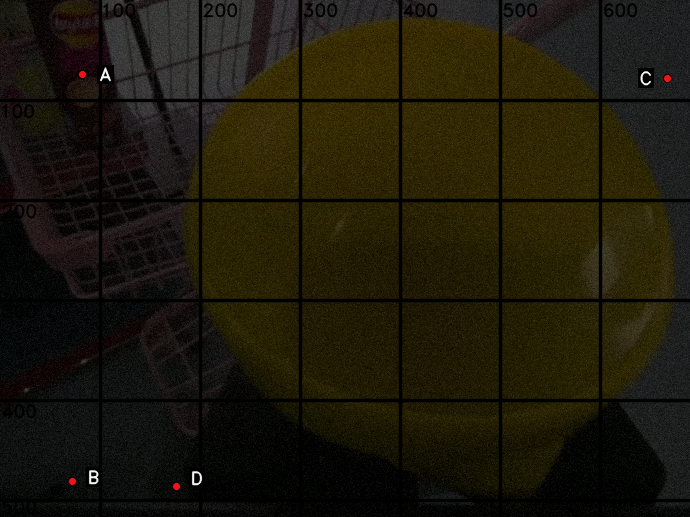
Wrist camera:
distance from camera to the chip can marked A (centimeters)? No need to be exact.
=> 50
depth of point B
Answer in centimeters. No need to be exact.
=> 91
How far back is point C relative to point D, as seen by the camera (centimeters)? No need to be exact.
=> 102
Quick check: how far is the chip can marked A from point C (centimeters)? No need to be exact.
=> 226
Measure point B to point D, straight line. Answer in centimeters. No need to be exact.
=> 19
